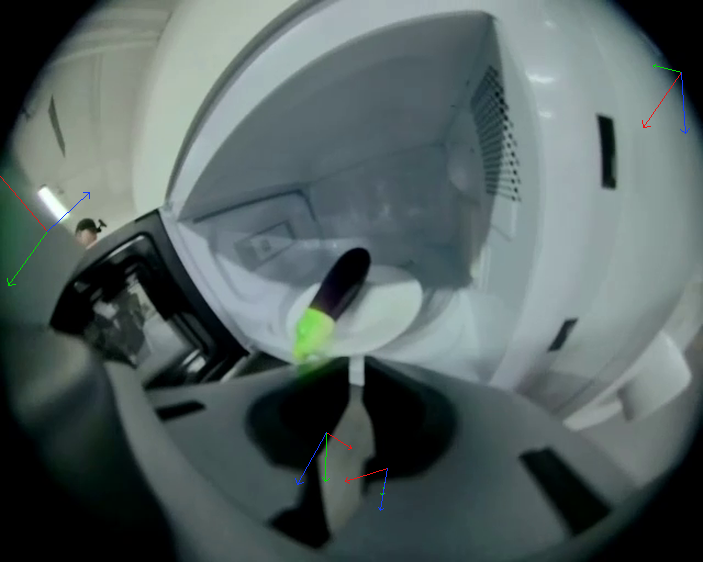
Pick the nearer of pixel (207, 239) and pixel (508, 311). pixel (508, 311)
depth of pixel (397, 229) approx. 30.5 cm
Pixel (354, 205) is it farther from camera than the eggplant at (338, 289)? yes
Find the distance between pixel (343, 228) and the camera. approx. 35.2 cm
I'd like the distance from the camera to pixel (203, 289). approx. 16.5 cm
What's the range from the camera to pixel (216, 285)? approx. 17.8 cm
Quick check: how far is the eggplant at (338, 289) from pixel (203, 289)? approx. 17.3 cm
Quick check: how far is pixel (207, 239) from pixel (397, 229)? approx. 30.2 cm
